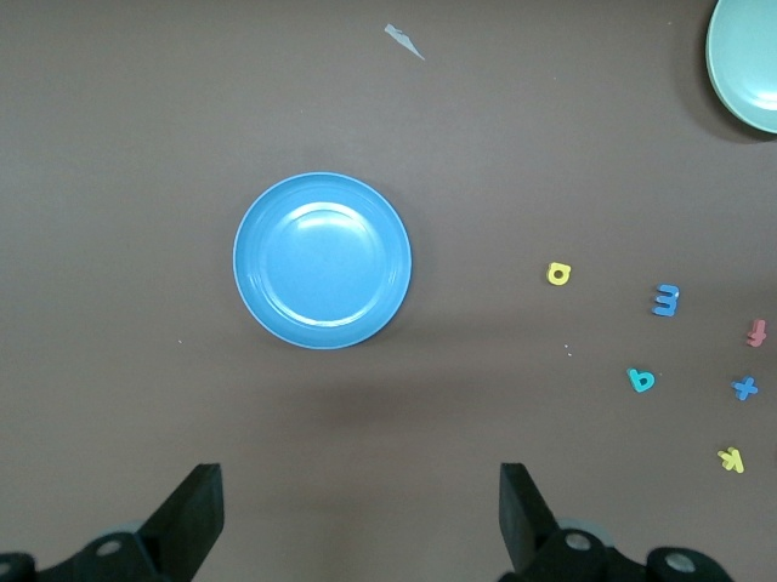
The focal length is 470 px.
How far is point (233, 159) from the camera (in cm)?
52.8
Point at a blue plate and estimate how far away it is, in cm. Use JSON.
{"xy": [322, 245], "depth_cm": 53.5}
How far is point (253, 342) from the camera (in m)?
0.56
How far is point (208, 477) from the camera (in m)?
0.14
